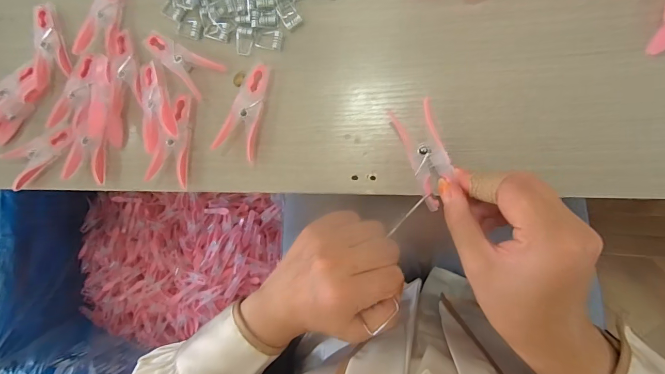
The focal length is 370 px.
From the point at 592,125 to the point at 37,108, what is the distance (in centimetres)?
47.2

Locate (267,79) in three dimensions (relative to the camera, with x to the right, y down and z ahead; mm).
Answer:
(-53, -88, 301)

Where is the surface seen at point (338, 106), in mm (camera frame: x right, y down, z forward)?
(5, -66, 299)

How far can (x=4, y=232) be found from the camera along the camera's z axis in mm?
772

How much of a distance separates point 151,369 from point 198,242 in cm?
51.2

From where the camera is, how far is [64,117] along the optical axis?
32.7 cm

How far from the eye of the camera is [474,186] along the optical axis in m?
0.230

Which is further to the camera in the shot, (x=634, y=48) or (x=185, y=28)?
(x=185, y=28)

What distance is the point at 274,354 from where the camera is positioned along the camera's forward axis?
0.967ft

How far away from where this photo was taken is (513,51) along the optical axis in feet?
0.883

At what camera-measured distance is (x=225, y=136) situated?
0.299m

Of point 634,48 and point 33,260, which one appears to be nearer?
point 634,48

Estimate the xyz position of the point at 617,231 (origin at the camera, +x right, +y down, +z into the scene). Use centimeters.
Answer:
(73.7, 11.5, 95.1)

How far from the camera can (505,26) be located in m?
0.271

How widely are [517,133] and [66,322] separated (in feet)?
3.414

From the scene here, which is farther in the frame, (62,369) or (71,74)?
(62,369)

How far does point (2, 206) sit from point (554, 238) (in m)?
0.997

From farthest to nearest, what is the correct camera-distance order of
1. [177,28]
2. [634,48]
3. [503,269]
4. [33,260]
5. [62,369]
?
[33,260] > [62,369] > [177,28] > [634,48] > [503,269]

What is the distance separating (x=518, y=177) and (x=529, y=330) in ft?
0.302

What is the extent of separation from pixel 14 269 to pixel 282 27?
0.855 m

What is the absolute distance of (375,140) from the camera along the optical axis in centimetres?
29.1

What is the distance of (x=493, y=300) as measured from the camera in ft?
0.744

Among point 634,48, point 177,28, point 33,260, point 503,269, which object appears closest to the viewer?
point 503,269
